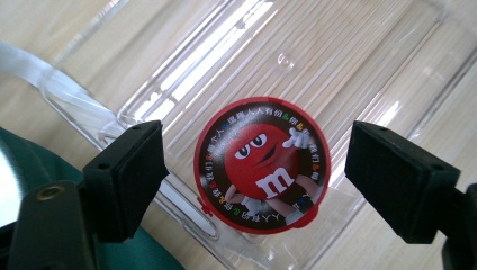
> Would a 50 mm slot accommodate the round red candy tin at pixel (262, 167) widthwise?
No
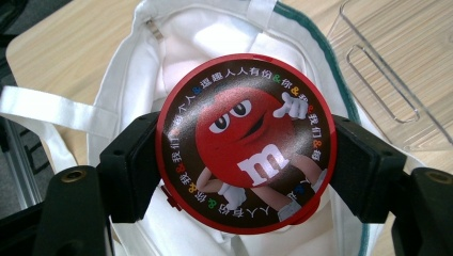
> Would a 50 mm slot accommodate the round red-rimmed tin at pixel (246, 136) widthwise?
No
